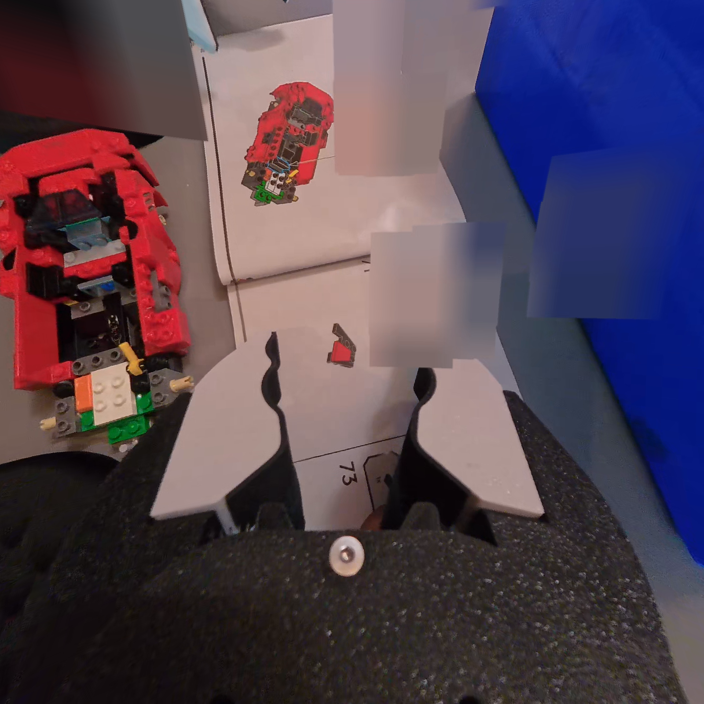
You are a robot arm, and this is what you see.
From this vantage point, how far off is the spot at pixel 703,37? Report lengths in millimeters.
Approximately 74 millimeters.
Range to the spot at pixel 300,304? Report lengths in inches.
Somewhere near 6.0 inches.
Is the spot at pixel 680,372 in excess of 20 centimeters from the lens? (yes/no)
no
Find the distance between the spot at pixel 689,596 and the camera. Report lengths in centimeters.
About 11.6 centimeters.
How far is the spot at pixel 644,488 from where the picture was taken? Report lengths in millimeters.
126 millimeters from the camera.
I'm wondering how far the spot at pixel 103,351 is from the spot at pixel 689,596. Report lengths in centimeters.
About 27.4 centimeters apart.
